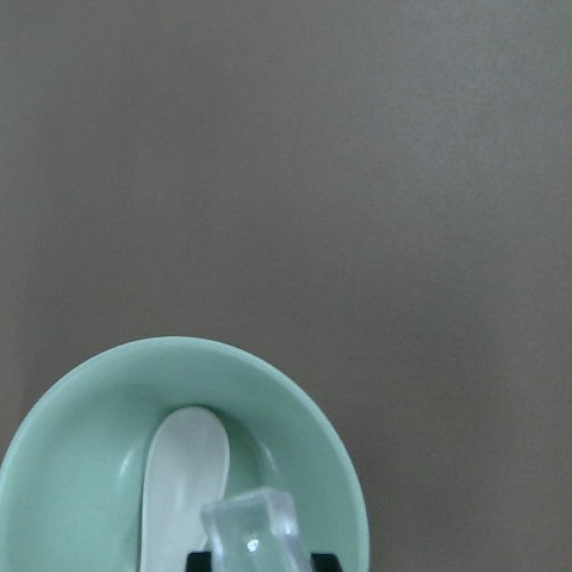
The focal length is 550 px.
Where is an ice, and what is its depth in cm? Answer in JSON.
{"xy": [255, 533], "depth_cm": 16.1}
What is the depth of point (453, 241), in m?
0.24
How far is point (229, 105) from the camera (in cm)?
27.8
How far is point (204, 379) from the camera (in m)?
0.23
